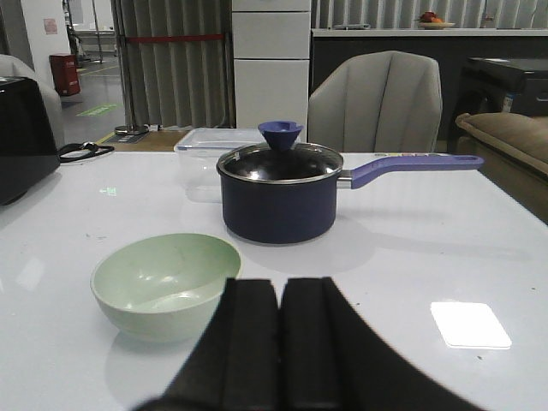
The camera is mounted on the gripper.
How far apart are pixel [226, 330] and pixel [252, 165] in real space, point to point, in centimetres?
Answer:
47.4 cm
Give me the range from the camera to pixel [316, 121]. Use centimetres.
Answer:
155.1 cm
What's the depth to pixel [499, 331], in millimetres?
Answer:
391 mm
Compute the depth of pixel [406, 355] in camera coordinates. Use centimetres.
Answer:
36.4 cm
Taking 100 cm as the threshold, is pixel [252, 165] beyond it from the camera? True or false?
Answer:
false
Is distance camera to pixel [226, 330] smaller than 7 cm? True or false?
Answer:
false
